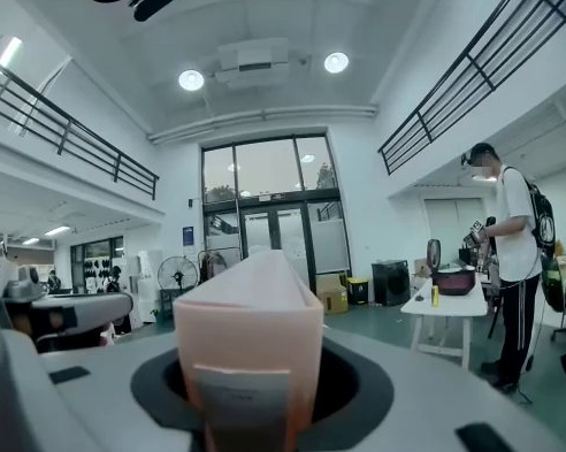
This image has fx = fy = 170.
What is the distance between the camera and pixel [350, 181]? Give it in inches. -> I'd say 152 inches.
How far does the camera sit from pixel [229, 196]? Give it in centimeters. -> 407 centimeters.
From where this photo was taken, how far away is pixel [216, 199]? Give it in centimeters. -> It's roughly 405 centimeters from the lens.
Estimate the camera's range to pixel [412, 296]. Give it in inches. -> Around 121 inches.
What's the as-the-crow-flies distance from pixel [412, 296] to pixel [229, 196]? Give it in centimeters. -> They're about 471 centimeters apart.
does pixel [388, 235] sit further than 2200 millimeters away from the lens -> yes
